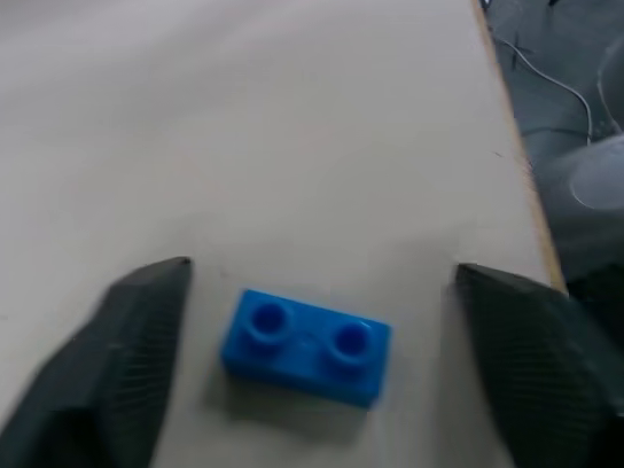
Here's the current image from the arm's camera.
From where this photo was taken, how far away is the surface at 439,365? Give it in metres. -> Along the camera's viewing axis, the surface at 439,365 is 0.093 metres out.
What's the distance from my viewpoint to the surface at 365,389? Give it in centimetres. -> In this image, the depth of the surface at 365,389 is roughly 8.2 centimetres.
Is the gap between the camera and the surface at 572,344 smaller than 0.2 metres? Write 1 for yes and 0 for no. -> 1
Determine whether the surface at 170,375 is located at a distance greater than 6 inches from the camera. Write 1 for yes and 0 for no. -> 0
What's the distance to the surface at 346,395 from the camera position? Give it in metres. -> The distance from the camera to the surface at 346,395 is 0.084 metres.
